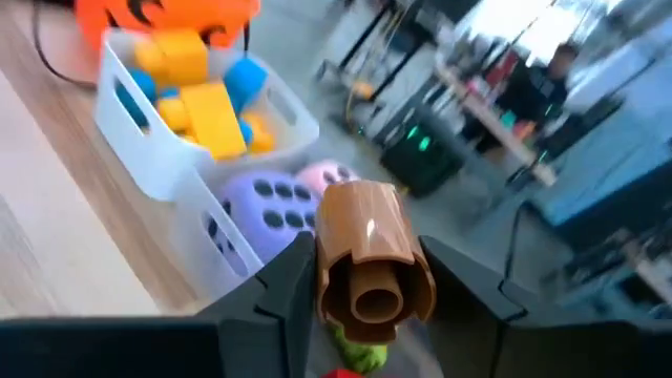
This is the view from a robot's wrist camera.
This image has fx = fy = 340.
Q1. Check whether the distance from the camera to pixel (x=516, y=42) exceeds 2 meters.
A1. Yes

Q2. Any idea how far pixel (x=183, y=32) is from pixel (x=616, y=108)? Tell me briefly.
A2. A string stretched from pixel (x=183, y=32) to pixel (x=616, y=108) would measure 4.34 meters.

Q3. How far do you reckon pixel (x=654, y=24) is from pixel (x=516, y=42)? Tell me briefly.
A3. The distance of pixel (x=654, y=24) from pixel (x=516, y=42) is about 1.20 meters.

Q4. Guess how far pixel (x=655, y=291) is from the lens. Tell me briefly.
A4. In this image, the depth of pixel (x=655, y=291) is roughly 2.70 meters.

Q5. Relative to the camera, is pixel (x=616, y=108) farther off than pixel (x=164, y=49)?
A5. Yes

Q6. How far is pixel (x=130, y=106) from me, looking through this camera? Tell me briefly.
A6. From the viewpoint of this photo, pixel (x=130, y=106) is 0.28 meters away.

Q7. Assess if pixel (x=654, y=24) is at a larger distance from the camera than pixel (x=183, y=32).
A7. Yes

